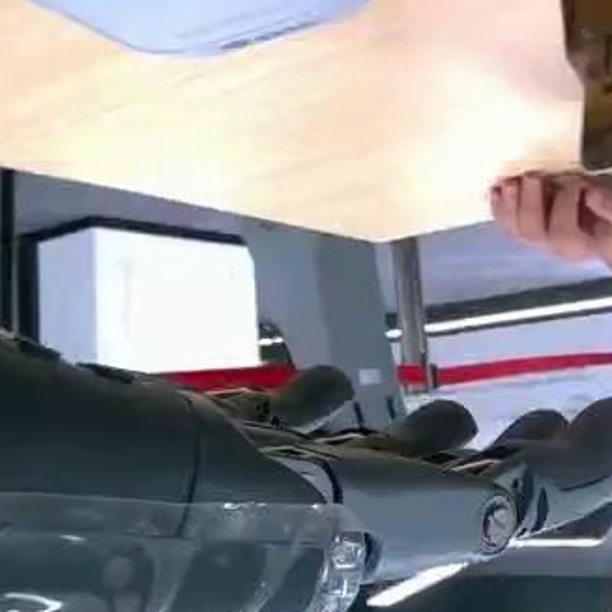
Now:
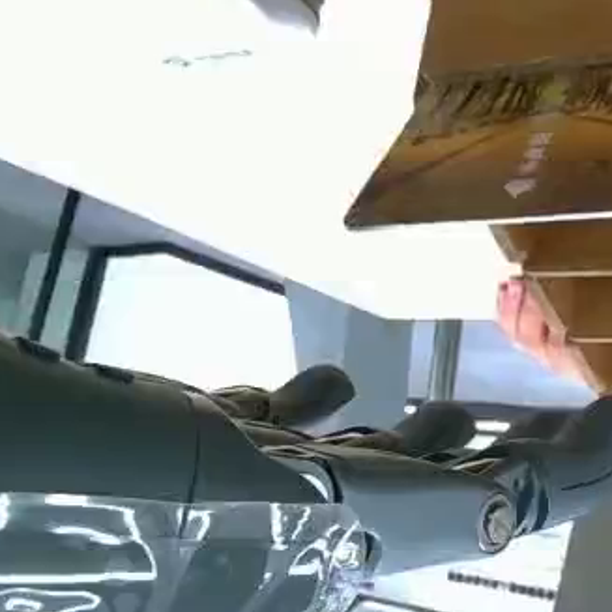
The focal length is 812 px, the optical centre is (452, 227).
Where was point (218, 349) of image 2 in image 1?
[178, 308]
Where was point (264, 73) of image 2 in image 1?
[295, 37]
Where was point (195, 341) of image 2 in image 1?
[154, 305]
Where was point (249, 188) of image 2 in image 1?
[262, 146]
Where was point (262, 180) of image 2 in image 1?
[277, 136]
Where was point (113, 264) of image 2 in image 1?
[51, 247]
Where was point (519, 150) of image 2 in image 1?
out of view
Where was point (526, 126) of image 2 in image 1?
out of view
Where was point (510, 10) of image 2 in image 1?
out of view
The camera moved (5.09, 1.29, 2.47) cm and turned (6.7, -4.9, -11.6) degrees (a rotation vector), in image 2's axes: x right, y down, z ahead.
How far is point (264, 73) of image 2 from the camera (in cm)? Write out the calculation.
In image 1: (295, 37)
Lens distortion: small
With the camera's turn undone = (295, 37) rotated by (-6.7, 4.9, 11.6) degrees = (399, 116)
Parallax in x = 399 - 264 = 135 px
Pixels from centre = 399 - 452 = -53 px
Depth = (focal length * move right - pixels from centre * move ahead) / parallax = (812 * 5.09 - (-53) * 2.47) / 135 = (4133.08 - (-130.91)) / 135 = 4263.99 / 135 = 31.6 cm
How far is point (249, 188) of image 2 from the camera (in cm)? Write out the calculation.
In image 1: (262, 146)
Lens distortion: small
With the camera's turn undone = (262, 146) rotated by (-6.7, 4.9, 11.6) degrees = (345, 212)
Parallax in x = 345 - 249 = 96 px
Pixels from centre = 345 - 452 = -107 px
Depth = (focal length * move right - pixels from centre * move ahead) / parallax = (812 * 5.09 - (-107) * 2.47) / 96 = (4133.08 - (-264.29)) / 96 = 4397.37 / 96 = 45.8 cm
